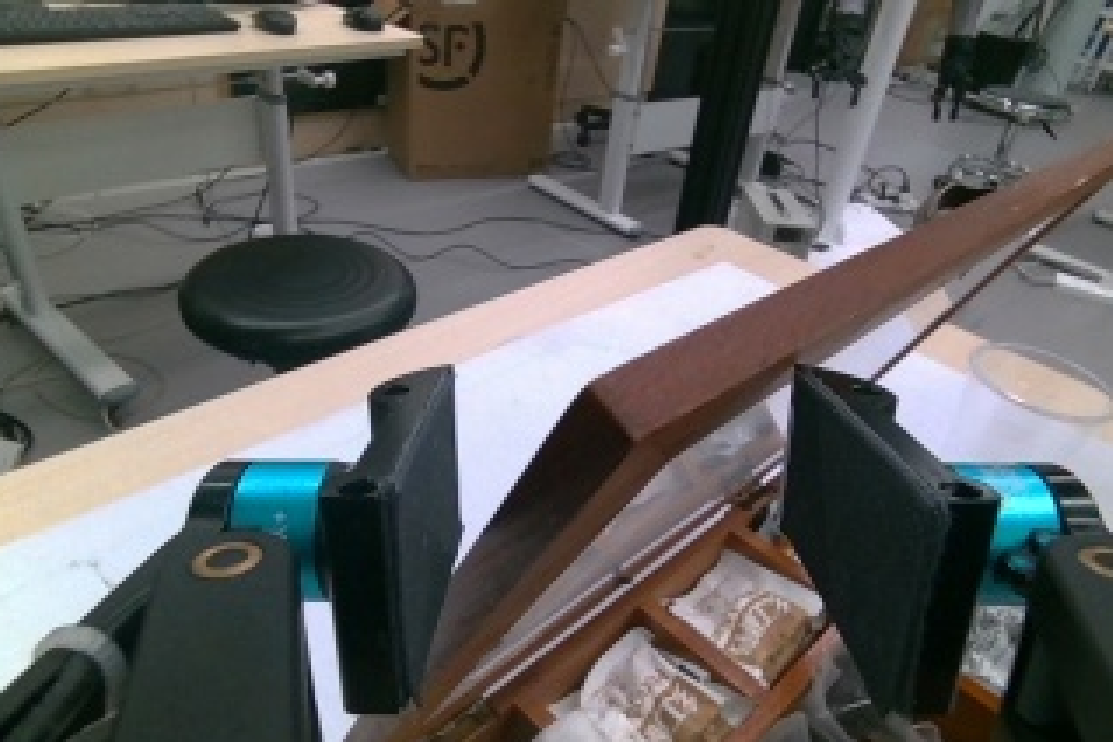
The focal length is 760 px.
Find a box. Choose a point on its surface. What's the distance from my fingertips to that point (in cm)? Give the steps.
Where the fingertips would meet: at (624, 433), depth ≈ 11.2 cm
Box: at (470, 92), depth ≈ 247.3 cm
Ahead = object depth − fingertip depth = 247.3 − 11.2 = 236.1 cm
Right of the fingertips ≈ -29.2 cm
Down from the fingertips ≈ -107.0 cm
Total distance = √(ahead² + right² + down²) = √(236.1² + (-29.2)² + (-107.0)²) = 260.9 cm
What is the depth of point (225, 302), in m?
0.978
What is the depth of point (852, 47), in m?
3.041
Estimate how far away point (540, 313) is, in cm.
58.8
